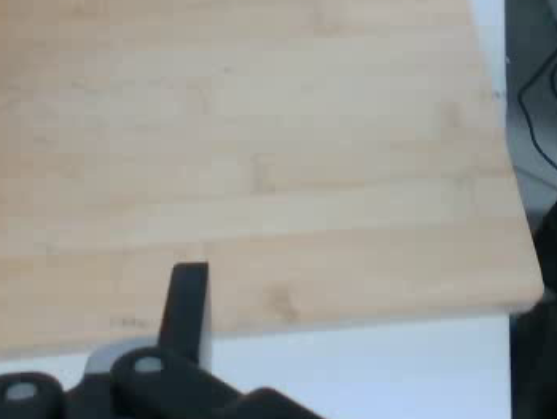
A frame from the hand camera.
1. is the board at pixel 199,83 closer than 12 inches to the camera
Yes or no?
no
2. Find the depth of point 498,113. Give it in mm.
539 millimetres.
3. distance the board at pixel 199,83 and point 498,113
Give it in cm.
I get 16.8 centimetres.
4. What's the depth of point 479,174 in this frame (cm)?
Estimated at 52.2 centimetres.
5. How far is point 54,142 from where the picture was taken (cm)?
Approximately 50.3 centimetres.
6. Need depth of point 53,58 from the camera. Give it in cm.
Point 53,58 sits about 52.7 centimetres away.
